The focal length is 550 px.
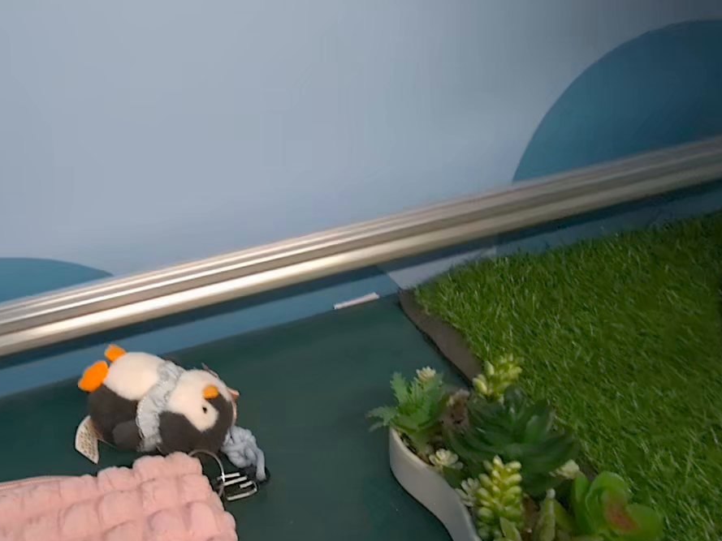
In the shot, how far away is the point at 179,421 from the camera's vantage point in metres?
0.325

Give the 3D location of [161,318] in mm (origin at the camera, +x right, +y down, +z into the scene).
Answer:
(-179, 40, 465)

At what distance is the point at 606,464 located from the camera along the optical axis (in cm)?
39.2

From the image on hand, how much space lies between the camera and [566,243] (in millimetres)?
619

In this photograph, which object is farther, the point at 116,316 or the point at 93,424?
the point at 116,316

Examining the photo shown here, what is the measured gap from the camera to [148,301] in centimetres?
42.6

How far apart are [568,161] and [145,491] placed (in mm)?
516

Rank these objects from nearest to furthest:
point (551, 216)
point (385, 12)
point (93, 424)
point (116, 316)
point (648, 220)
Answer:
point (93, 424) < point (116, 316) < point (385, 12) < point (551, 216) < point (648, 220)

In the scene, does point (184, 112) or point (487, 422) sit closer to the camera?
point (487, 422)

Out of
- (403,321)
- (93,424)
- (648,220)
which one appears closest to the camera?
(93,424)

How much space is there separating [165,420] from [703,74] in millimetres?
591

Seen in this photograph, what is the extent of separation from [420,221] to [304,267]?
0.383ft

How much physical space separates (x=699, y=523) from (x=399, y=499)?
17.0 cm

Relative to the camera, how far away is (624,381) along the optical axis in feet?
1.510

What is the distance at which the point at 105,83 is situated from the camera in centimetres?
38.2

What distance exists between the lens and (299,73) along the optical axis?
0.451 meters

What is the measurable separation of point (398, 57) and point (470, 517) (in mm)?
339

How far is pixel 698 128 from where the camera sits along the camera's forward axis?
26.43 inches

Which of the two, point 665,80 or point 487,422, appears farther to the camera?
point 665,80

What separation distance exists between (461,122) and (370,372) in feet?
0.760

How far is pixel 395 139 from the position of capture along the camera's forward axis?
523 mm

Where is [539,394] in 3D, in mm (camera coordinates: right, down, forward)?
(126, 89, 439)

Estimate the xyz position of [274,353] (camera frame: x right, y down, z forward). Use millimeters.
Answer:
(-77, 69, 470)
